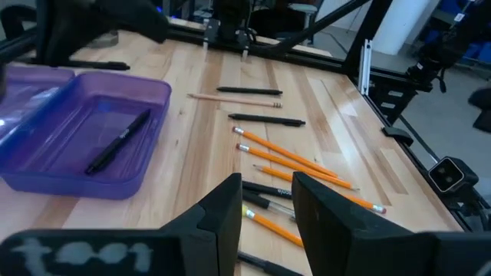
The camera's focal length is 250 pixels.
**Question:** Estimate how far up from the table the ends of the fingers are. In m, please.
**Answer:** The tips are 0.163 m up.

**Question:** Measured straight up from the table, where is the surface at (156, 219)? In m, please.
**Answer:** It's 0.000 m up.

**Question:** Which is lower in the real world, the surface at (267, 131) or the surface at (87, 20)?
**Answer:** The surface at (267, 131) is lower.

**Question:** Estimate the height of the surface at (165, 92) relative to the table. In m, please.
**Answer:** Its height is 0.028 m.

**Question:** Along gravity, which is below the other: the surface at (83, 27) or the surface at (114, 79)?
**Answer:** The surface at (114, 79) is lower.

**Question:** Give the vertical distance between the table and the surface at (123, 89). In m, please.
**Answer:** It's 0.019 m up.

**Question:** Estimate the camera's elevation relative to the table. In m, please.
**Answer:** It's 0.243 m up.

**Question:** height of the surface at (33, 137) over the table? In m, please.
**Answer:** Its height is 0.018 m.

